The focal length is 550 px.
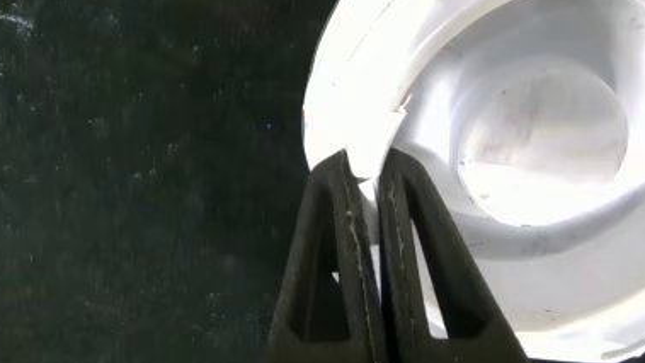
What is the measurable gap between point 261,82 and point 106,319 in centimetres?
8.2

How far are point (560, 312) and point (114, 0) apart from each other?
0.402ft

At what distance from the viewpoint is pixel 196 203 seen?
0.461ft

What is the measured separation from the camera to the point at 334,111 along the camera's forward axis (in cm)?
11.4

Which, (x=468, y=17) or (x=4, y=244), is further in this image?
(x=4, y=244)

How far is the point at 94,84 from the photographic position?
0.13m

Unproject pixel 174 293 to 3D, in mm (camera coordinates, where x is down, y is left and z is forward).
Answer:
(31, 41, 152)

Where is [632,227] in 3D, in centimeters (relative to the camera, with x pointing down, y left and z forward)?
(1.1, -7.5, 13.3)

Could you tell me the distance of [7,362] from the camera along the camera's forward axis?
0.524 ft

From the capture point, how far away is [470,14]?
4.17 inches

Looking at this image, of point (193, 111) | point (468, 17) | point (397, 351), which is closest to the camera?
point (397, 351)

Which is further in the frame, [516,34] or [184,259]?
[184,259]

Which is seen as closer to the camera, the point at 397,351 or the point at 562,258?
the point at 397,351

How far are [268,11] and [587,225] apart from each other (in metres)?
0.09

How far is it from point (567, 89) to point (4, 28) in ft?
0.42

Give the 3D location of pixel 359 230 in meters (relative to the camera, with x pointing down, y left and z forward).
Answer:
(0.009, -0.007, 0.097)

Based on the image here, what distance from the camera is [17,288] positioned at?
0.15 m

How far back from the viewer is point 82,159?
134mm

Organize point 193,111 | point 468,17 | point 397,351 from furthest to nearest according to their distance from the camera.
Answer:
point 193,111
point 468,17
point 397,351

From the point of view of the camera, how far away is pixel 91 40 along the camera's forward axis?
122 mm

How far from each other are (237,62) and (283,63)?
1.0 centimetres

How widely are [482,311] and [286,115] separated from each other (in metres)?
0.07

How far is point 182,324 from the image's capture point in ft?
0.51
